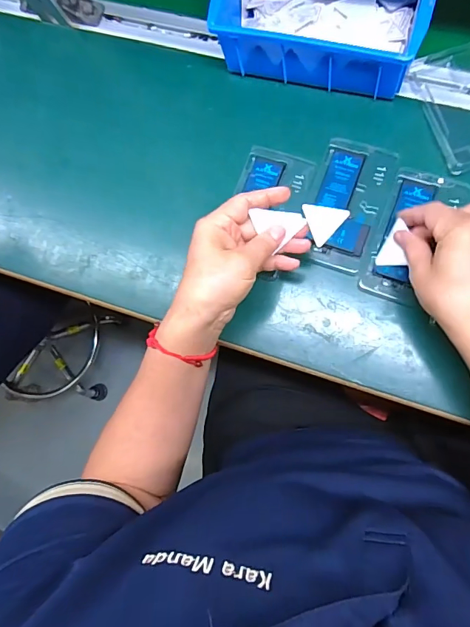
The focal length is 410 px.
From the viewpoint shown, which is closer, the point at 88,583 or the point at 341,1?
the point at 88,583

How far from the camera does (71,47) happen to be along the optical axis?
1.655ft

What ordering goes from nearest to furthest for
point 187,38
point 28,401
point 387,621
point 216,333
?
1. point 387,621
2. point 216,333
3. point 187,38
4. point 28,401

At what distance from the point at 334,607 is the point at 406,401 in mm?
232

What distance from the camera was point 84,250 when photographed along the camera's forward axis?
0.462m

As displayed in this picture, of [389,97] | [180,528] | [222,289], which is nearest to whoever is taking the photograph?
[180,528]

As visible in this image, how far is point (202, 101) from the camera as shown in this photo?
0.456 metres

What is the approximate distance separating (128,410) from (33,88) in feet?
1.327

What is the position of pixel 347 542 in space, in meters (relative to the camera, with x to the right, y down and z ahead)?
(0.069, 0.138, 0.245)

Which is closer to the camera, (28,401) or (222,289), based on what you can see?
(222,289)

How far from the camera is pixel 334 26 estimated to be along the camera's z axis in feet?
1.355

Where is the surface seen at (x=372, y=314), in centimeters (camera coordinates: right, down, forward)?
(13.4, 0.1, 39.0)

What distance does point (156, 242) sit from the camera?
0.448 m

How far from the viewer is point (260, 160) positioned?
42.5 centimetres

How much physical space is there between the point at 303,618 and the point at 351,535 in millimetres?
83

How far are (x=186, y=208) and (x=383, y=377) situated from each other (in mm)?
265

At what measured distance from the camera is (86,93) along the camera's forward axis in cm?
49.5

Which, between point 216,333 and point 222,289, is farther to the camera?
point 216,333

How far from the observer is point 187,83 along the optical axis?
1.523 ft

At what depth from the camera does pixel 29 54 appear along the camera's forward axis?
511 millimetres

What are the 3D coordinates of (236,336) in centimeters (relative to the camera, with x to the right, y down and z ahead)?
(0.2, 2.3, 41.7)

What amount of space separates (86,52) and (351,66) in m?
0.319

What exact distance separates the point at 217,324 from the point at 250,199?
109 mm
